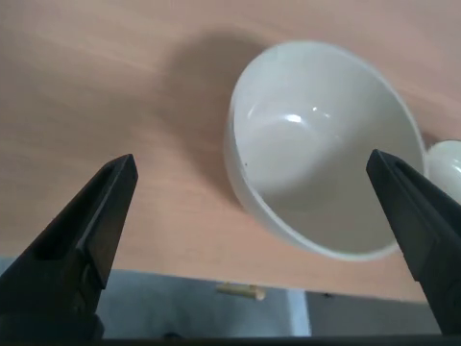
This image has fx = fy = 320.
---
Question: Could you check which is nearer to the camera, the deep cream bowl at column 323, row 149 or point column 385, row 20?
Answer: The deep cream bowl at column 323, row 149.

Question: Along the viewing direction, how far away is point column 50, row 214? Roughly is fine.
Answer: 17 cm.

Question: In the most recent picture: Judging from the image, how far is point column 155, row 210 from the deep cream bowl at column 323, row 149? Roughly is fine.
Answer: 14 cm.

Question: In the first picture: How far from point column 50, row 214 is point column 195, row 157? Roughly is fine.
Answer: 9 cm.

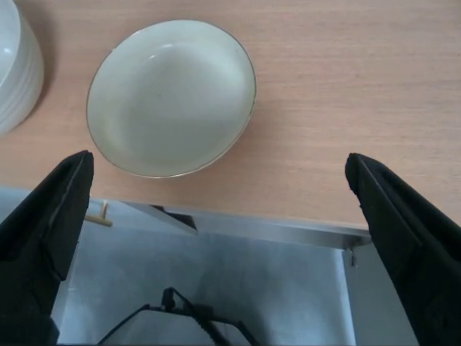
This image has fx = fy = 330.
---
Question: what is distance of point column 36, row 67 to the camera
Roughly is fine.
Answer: 27 cm.

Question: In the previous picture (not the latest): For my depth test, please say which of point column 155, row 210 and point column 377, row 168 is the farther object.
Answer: Point column 155, row 210.

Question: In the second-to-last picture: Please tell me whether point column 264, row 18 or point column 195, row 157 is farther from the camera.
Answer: Point column 264, row 18.

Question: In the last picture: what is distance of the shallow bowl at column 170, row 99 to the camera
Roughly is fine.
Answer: 29 cm.

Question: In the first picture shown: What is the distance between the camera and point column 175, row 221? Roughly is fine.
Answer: 19 cm.

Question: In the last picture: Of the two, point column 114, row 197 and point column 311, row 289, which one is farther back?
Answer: Point column 311, row 289.

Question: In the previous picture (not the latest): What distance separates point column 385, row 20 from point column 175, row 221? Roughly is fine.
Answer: 34 cm.

